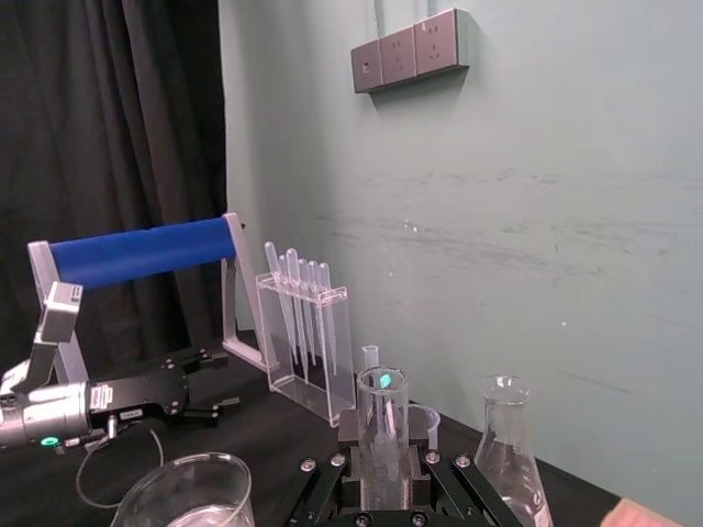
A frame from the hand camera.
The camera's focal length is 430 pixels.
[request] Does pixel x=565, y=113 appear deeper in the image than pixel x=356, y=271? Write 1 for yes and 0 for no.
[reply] 0
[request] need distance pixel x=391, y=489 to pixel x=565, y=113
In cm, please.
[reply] 63.0 centimeters
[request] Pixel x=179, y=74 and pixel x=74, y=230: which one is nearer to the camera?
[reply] pixel x=179, y=74
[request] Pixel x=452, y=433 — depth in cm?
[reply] 54.4 centimeters
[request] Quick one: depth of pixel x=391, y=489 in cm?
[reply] 14.4 centimeters
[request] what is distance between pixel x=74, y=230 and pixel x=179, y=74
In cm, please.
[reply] 48.5 centimeters
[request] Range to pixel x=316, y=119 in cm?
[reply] 104.9 centimeters
